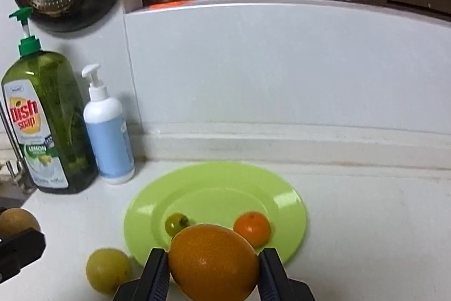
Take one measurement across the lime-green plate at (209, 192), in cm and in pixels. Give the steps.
Real size ≈ 22.4 cm
Edge pixels: (125, 213), (305, 211)
Size in the image = sqrt((305 - 125)^2 + (213 - 211)^2) = 180 px
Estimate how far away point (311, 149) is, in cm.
46.0
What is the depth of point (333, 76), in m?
0.40
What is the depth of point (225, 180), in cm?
43.0
